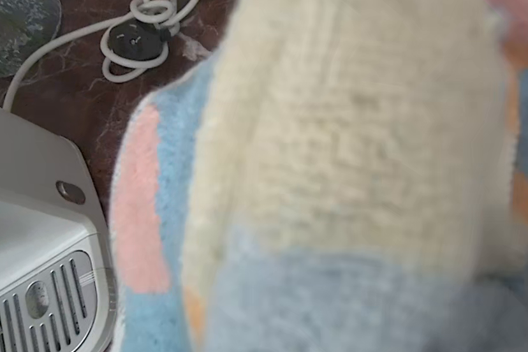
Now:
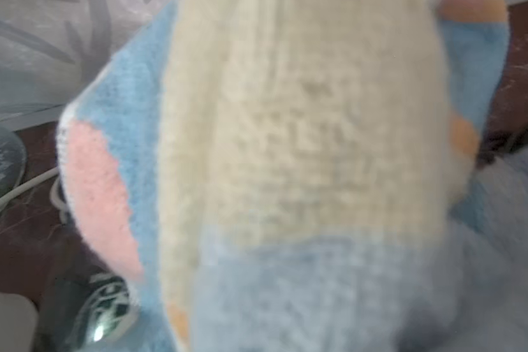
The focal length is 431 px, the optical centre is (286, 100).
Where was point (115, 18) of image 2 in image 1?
out of view
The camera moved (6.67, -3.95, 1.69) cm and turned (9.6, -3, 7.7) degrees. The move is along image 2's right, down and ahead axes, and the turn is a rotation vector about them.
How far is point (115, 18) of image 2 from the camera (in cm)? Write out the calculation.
Match in image 1: out of view, so can't triangulate
Estimated depth ≈ 46.4 cm
